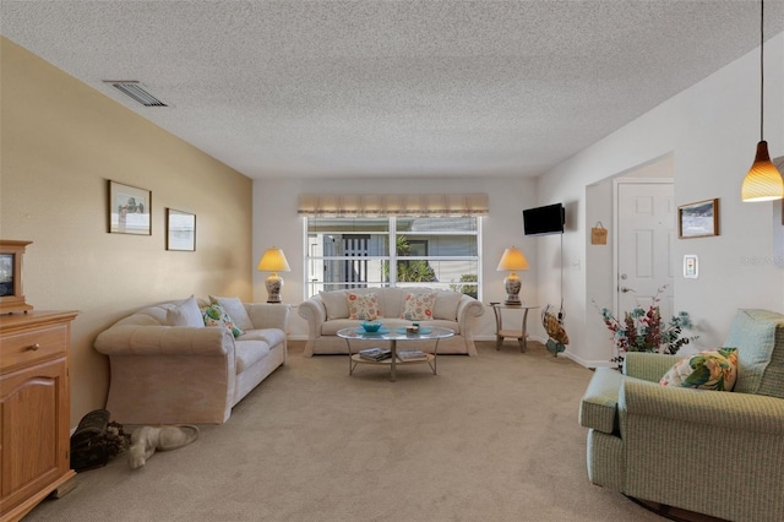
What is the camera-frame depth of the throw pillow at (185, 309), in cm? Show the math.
Edges: (166, 316), (203, 317)
Real size across the view ≈ 31.1 cm
Size in pixels = √((203 − 166)² + (317 − 316)²) = 37 px
Focal length ≈ 430 px
Depth = focal length × real size ÷ size in pixels = 430 × 31.1 ÷ 37 = 361.4 cm
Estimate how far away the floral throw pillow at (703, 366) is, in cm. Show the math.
Edges: (661, 377), (736, 380)
Real size across the view ≈ 36.5 cm
Size in pixels = √((736 − 661)² + (380 − 377)²) = 75 px
Depth = focal length × real size ÷ size in pixels = 430 × 36.5 ÷ 75 = 209.3 cm
